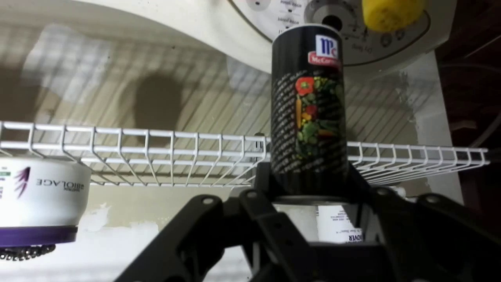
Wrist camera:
Side to side, the width of the can at (309, 114) is about 3.8 cm.
The span of the can at (309, 114) along its longest direction is 8.8 cm.
